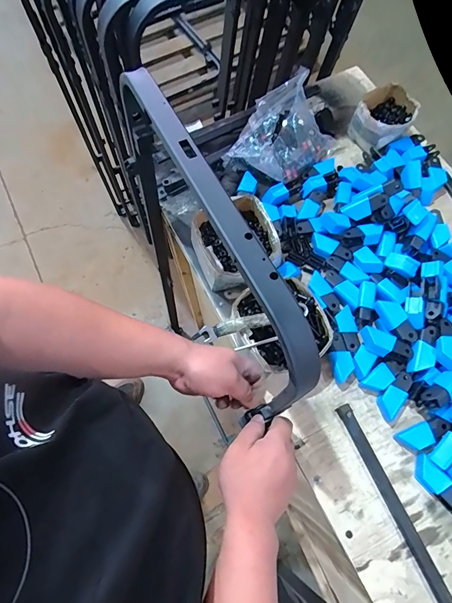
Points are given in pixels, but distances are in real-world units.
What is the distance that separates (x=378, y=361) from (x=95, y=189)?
1.554m

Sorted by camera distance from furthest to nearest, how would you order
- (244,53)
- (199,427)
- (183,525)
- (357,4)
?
(199,427) > (244,53) > (357,4) > (183,525)

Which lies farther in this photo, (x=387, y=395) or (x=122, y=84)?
(x=387, y=395)

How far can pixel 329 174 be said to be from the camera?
2.521ft

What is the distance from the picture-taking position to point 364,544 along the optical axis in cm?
53.2

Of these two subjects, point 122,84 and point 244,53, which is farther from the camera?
point 244,53

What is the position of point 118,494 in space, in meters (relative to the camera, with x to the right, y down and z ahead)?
(-0.082, 0.146, 0.274)

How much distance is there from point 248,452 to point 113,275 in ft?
4.165

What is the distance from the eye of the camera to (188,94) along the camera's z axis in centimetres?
182.8

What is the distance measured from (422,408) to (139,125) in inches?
26.04

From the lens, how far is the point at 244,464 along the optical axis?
0.398 metres

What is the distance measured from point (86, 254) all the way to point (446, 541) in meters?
1.523

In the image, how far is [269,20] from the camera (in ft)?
3.020

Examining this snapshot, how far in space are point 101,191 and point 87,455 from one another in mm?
1614

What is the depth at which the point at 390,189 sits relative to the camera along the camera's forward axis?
2.281ft

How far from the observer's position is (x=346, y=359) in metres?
0.614

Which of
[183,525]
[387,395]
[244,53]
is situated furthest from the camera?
[244,53]

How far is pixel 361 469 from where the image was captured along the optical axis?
57.3 centimetres

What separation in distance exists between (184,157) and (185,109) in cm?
170.6

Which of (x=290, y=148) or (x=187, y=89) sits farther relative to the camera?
(x=187, y=89)

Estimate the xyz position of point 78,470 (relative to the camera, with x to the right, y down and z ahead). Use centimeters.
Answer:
(-10.6, 12.1, 25.9)

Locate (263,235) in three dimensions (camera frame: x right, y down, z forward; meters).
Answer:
(0.073, -0.129, 0.701)

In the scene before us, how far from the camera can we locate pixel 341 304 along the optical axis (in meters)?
0.661
